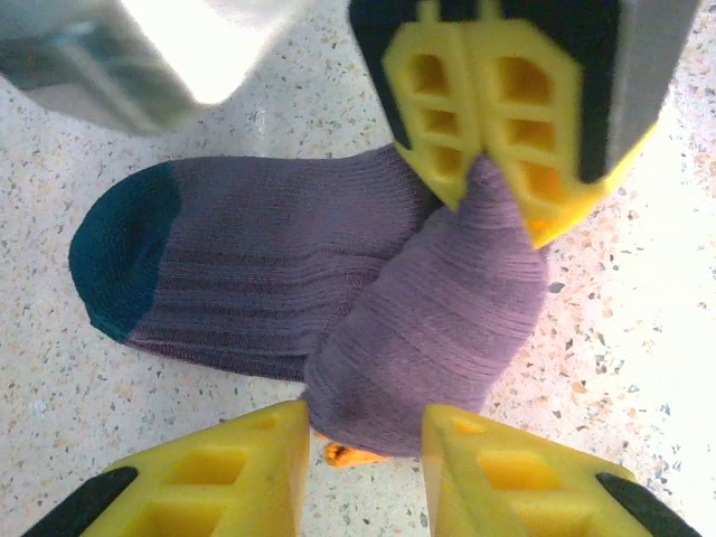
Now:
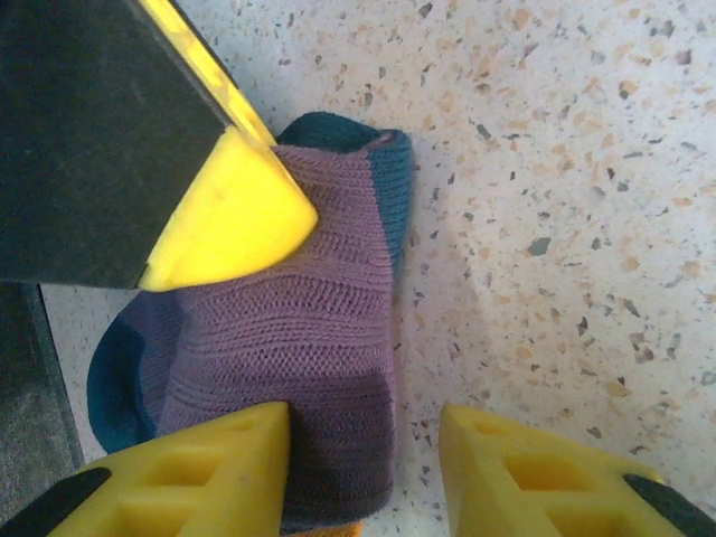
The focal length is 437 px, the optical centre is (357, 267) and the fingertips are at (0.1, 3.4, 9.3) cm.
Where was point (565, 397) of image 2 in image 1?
[544, 388]
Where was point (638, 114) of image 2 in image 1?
[634, 231]
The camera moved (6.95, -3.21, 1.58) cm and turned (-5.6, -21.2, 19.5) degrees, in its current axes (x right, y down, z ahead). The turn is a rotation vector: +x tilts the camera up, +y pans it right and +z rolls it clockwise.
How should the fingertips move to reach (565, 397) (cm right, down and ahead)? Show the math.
Same point in image 1: (544, 388)
Lens distortion: small
With the camera's turn undone = (544, 388) rotated by (5.6, 21.2, -19.5) degrees = (810, 252)
Parallax in x = 810 − 565 = 245 px
Pixels from centre = 810 − 357 = 453 px
Depth = (focal length × move right − pixels from centre × move ahead) / parallax = (437 × 6.95 − 453 × 1.58) / 245 = (3037.15 − 715.74) / 245 = 2321.41 / 245 = 9.5 cm
Right of the camera = (x − centre x) × depth / focal length = (565 − 357) × 9.5 / 437 = 4.5 cm
Down from the camera = (y − centre y) × depth / focal length = (397 − 267) × 9.5 / 437 = 2.8 cm
From the fingertips = (right, down, depth) − fingertips = (4.5, 2.8, 9.5) − (0.1, 3.4, 9.3) = (4.4, -0.6, 0.2) cm
Between the fingers? maybe
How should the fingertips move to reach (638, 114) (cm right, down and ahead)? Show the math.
Same point in image 1: (634, 231)
Lens distortion: small
With the camera's turn undone = (634, 231) rotated by (5.6, 21.2, -19.5) degrees = (904, -3)
Parallax in x = 904 − 638 = 266 px
Pixels from centre = 904 − 357 = 547 px
Depth = (focal length × move right − pixels from centre × move ahead) / parallax = (437 × 6.95 − 547 × 1.58) / 266 = (3037.15 − 864.26) / 266 = 2172.89 / 266 = 8.2 cm
Right of the camera = (x − centre x) × depth / focal length = (638 − 357) × 8.2 / 437 = 5.3 cm
Down from the camera = (y − centre y) × depth / focal length = (114 − 267) × 8.2 / 437 = -2.9 cm
From the fingertips = (right, down, depth) − fingertips = (5.3, -2.9, 8.2) − (0.1, 3.4, 9.3) = (5.2, -6.3, -1.1) cm
Between the fingers? no
